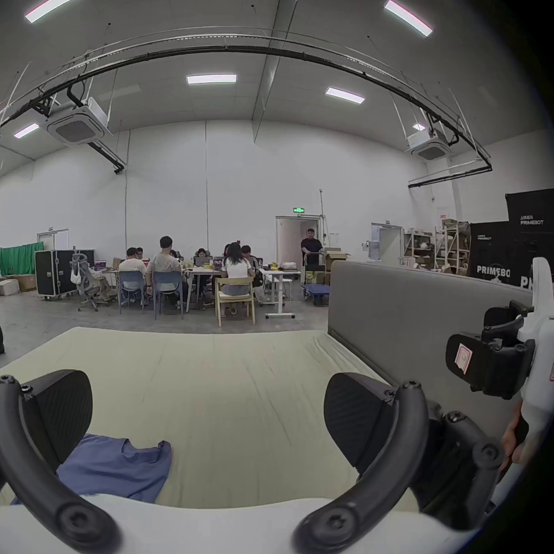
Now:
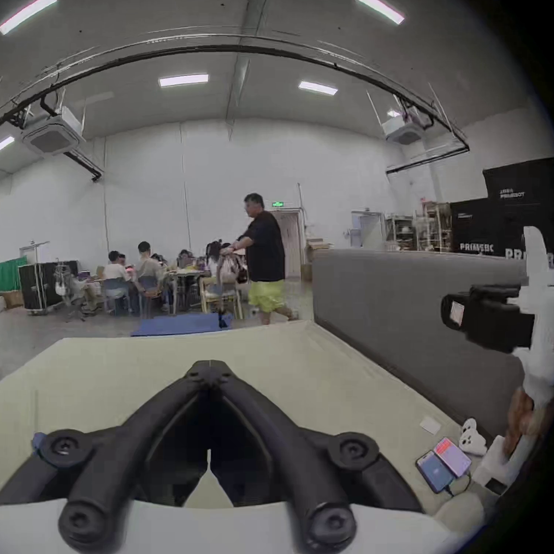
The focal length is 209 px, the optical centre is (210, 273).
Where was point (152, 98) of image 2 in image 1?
[179, 95]
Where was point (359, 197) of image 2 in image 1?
[380, 209]
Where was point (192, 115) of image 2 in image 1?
[218, 114]
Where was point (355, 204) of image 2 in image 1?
[375, 216]
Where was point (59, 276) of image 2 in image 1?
[75, 264]
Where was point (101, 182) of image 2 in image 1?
[124, 175]
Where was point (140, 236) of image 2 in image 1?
[161, 231]
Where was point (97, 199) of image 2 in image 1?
[119, 191]
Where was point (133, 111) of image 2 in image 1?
[159, 107]
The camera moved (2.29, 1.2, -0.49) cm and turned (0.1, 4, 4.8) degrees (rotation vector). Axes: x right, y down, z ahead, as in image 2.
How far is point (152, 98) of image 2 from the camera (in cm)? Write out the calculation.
Match in image 1: (179, 95)
Lens distortion: too large to triangulate
Estimated depth ~ 421.9 cm
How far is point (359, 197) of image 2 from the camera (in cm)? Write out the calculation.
Match in image 1: (380, 209)
Lens distortion: too large to triangulate
Estimated depth ~ 612.6 cm
